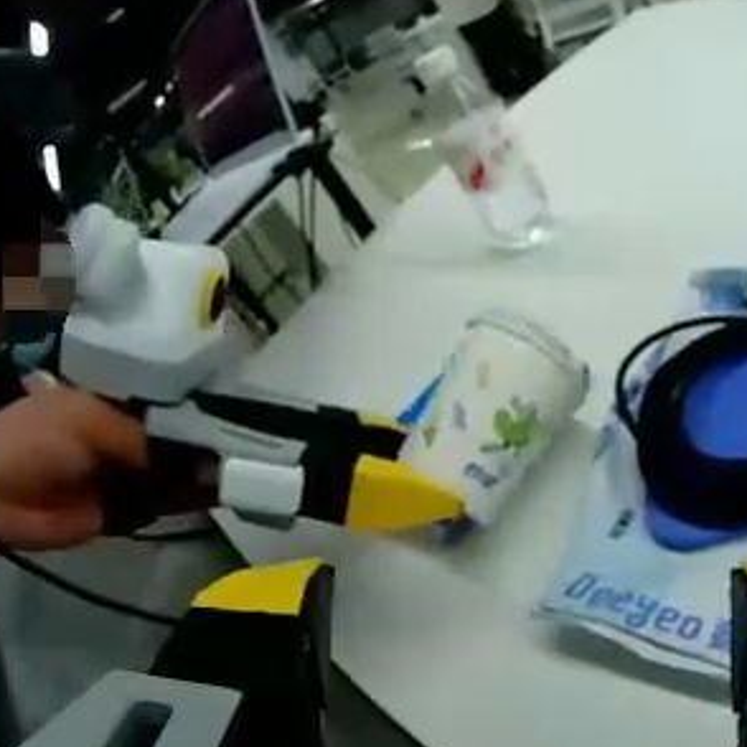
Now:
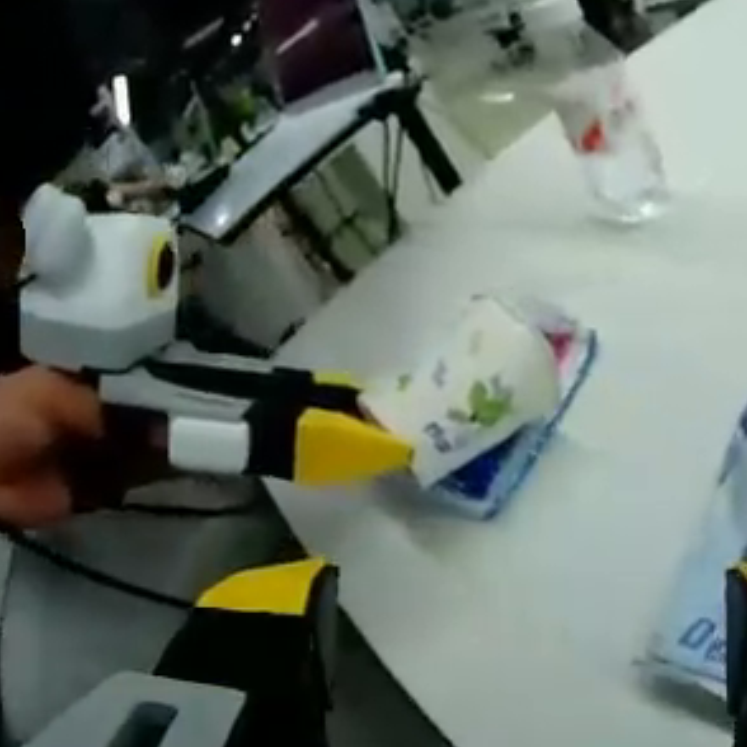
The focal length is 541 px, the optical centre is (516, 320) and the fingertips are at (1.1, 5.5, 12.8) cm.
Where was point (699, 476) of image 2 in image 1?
[582, 456]
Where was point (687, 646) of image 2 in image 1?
[571, 597]
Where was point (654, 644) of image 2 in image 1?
[545, 597]
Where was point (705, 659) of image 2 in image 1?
[587, 606]
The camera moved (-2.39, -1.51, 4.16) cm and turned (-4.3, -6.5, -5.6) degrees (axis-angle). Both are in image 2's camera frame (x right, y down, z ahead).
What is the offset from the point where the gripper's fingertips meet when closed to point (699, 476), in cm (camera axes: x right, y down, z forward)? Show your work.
In image 1: (582, 456)
Lens distortion: too large to triangulate
Depth ≈ 22.9 cm
Right of the camera ≈ 8.3 cm
Down from the camera ≈ 7.1 cm
From the fingertips = (right, down, depth) - fingertips = (8.3, 7.1, 22.9) - (1.1, 5.5, 12.8) = (7.2, 1.6, 10.1) cm
Is that point where the fingertips would close? no
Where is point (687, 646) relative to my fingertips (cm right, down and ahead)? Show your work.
In image 1: (571, 597)
Lens distortion: too large to triangulate
Depth ≈ 15.5 cm
Right of the camera ≈ 5.9 cm
Down from the camera ≈ 11.2 cm
From the fingertips = (right, down, depth) - fingertips = (5.9, 11.2, 15.5) - (1.1, 5.5, 12.8) = (4.8, 5.7, 2.7) cm
Is that point where the fingertips would close? no
